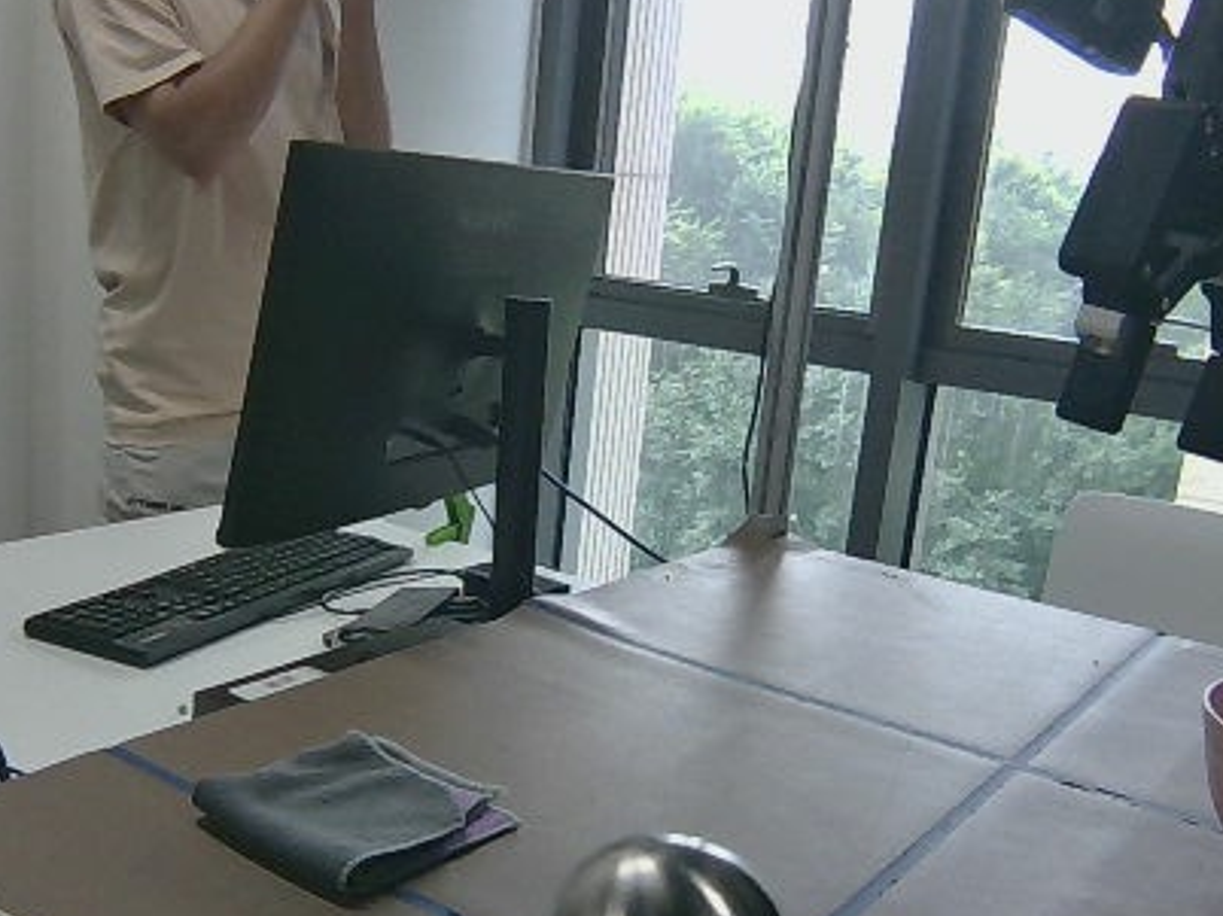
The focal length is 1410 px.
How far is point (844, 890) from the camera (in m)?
0.728
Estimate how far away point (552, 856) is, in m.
0.736
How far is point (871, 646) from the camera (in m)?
1.132
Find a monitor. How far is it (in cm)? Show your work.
Location: (372, 409)
Edges: (389, 511), (454, 158)
Span in pixels = √((454 − 389)² + (511 − 158)²) = 359 px
Physical span ≈ 31.4 cm
Distance = focal length × physical span / span in pixels = 1410 × 31.4 / 359 = 123.3 cm
